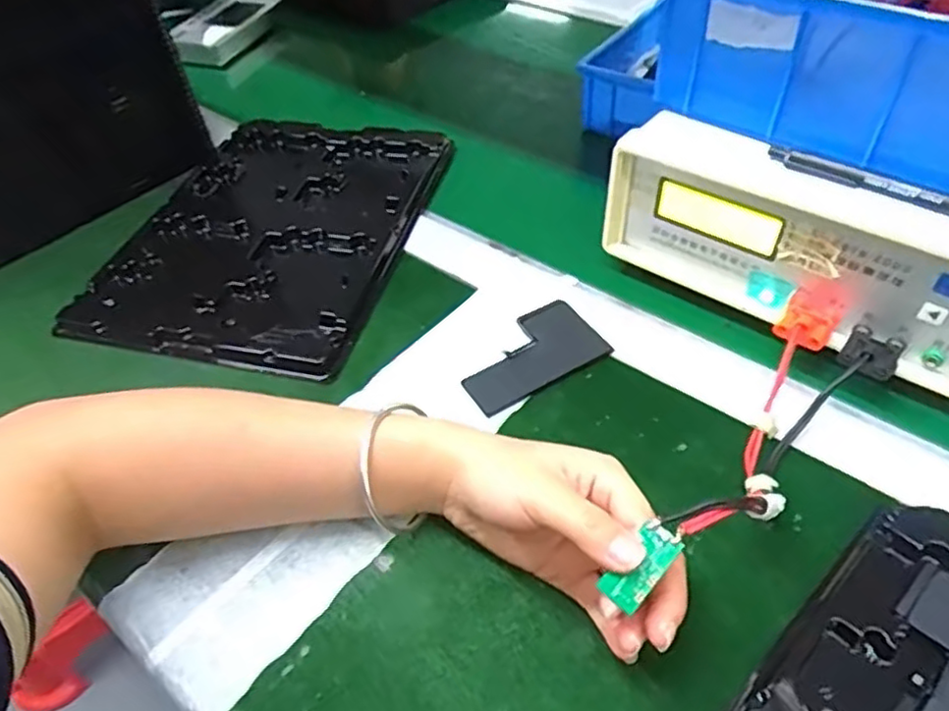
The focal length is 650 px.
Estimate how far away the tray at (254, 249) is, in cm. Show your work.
Edges: (53, 332), (452, 146)
Real size ≈ 37.6 cm
Apparent size = sqrt((452 - 53)^2 + (332 - 146)^2) = 440 px
Distance = focal length * real size / apparent size = 650 * 37.6 / 440 = 55.5 cm
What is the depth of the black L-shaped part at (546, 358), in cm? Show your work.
Edges: (464, 390), (588, 324)
Real size ≈ 9.3 cm
Apparent size = sqrt((588 - 464)^2 + (390 - 324)^2) = 140 px
Distance = focal length * real size / apparent size = 650 * 9.3 / 140 = 43.2 cm
